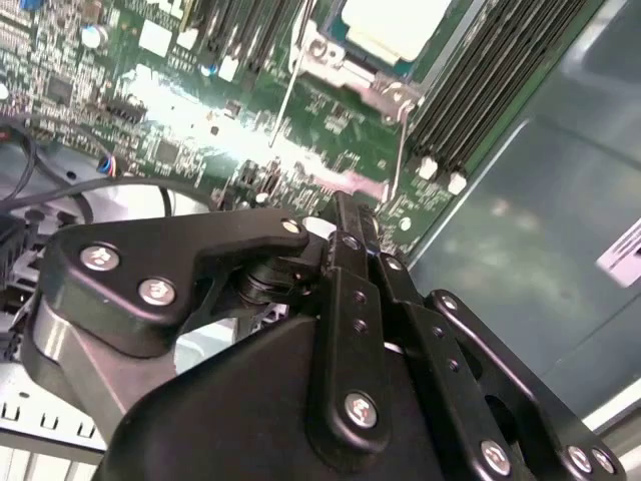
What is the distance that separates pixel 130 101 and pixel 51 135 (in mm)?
50

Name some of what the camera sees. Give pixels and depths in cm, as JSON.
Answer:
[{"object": "metal socket bracket", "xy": [346, 70], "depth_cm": 19.8}]

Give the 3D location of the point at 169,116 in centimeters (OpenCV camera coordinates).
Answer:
(-8.0, -6.5, 21.1)

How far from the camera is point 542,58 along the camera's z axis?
0.670ft

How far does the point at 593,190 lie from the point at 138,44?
0.22m

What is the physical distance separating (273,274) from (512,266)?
0.13 m

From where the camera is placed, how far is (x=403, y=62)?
198 millimetres

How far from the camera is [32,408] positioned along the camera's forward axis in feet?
0.67

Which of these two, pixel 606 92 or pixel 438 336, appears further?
pixel 606 92

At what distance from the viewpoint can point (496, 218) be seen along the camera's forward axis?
0.678 feet

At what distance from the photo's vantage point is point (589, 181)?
0.538ft

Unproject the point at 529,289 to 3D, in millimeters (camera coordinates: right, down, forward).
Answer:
(91, 22, 170)

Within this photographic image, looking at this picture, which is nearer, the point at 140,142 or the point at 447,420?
the point at 447,420

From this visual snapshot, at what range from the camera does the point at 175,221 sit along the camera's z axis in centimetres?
8.8

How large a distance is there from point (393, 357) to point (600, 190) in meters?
0.13

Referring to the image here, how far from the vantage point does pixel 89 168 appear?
0.777ft

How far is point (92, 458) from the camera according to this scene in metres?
0.23
